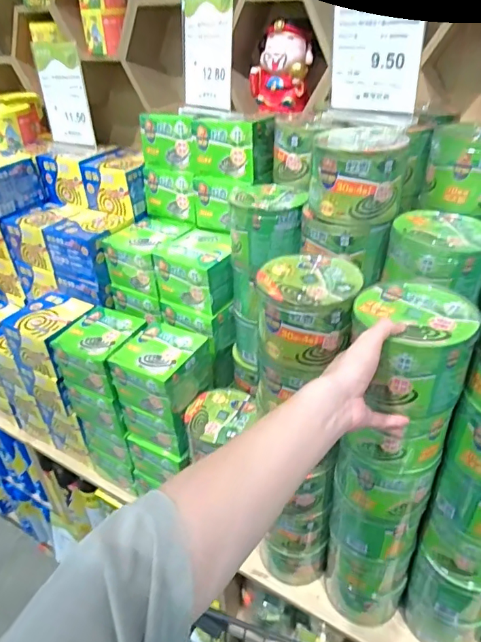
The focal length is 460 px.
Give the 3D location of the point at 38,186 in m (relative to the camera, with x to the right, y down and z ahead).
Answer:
(-0.483, -0.321, 1.099)

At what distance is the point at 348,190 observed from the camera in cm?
62.9

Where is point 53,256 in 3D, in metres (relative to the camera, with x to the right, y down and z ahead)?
(-0.407, -0.141, 1.000)

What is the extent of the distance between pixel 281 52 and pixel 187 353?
0.70 m

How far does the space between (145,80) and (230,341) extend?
0.80m

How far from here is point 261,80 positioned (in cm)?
106.0

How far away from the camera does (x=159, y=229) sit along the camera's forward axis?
0.96 m

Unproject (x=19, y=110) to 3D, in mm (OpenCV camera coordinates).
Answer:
(-551, -524, 1146)

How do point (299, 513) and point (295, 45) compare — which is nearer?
point (299, 513)

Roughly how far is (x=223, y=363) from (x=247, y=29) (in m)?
0.75

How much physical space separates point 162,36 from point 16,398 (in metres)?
1.02

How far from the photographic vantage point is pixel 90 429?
1044 mm

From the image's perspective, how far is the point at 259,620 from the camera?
42.85 inches

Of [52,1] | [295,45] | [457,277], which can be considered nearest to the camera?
[457,277]

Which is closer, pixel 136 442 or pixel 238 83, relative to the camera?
pixel 136 442

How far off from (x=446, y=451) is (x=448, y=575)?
0.26 meters

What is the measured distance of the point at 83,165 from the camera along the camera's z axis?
3.299 ft

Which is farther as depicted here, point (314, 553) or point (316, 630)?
point (316, 630)

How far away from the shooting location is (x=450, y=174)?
66.2 centimetres

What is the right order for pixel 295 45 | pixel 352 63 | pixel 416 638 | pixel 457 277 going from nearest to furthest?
1. pixel 457 277
2. pixel 352 63
3. pixel 416 638
4. pixel 295 45

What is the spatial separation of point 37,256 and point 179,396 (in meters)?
0.49

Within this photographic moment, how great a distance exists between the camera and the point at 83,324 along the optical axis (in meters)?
0.94

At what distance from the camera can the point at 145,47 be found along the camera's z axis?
121.2 cm
